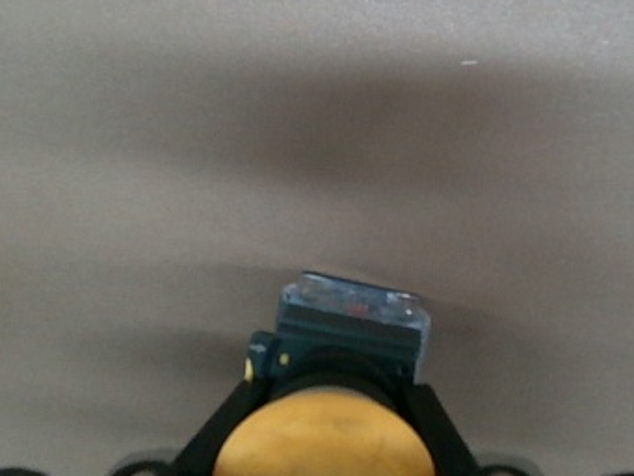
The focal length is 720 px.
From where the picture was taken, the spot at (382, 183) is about 18.3 centimetres away.
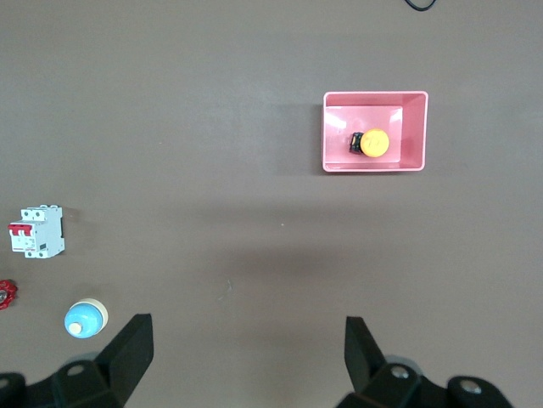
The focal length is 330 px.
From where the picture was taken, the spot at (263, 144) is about 52.5 centimetres away.
